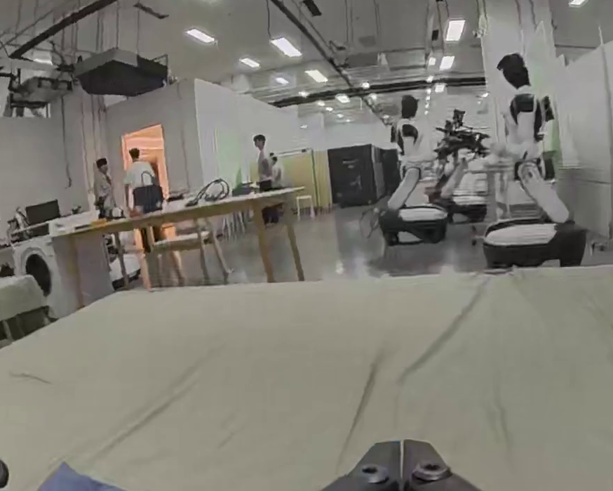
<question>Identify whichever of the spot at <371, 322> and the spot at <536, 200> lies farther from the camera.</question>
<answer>spot at <536, 200></answer>
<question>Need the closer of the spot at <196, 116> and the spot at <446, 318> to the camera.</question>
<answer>spot at <446, 318></answer>
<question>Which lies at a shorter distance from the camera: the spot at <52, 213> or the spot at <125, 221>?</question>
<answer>spot at <125, 221></answer>
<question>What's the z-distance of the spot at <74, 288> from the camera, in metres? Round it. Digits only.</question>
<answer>2.8</answer>
